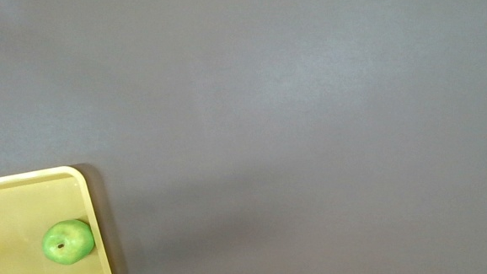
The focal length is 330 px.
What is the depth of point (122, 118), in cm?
60.5
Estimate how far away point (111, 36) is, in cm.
57.7
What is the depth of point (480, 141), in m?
0.606
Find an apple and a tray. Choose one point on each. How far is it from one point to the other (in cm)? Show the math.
Apple: pixel (68, 242), depth: about 57.4 cm
Tray: pixel (40, 198), depth: about 62.8 cm
Gap in the image plane: about 11.7 cm
Depth gap = 62.8 - 57.4 = 5.4 cm
Straight-line distance = sqrt(gap in the image plane^2 + depth gap^2) = sqrt(11.7^2 + 5.4^2) = 12.9 cm
